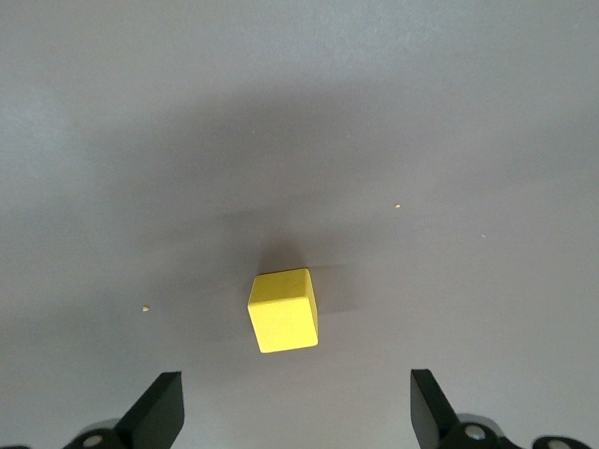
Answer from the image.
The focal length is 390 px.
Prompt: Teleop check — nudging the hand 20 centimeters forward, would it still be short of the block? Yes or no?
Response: no

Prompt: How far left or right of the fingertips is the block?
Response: left: 1.9 centimeters

